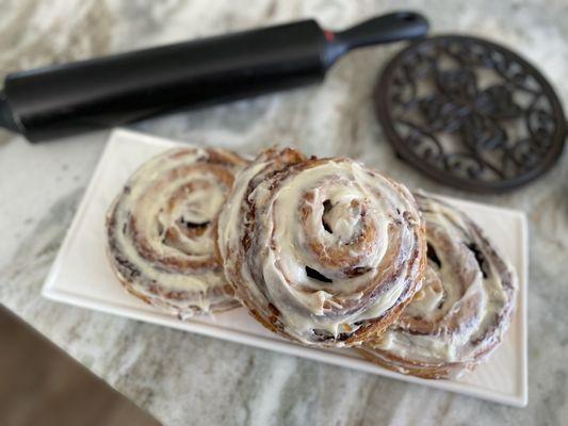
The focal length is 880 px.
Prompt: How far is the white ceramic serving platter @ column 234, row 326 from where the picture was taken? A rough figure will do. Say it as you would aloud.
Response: Sixty-four centimetres

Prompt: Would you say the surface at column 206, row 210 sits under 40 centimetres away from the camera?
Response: No

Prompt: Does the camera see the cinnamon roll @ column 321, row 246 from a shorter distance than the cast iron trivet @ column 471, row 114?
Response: Yes

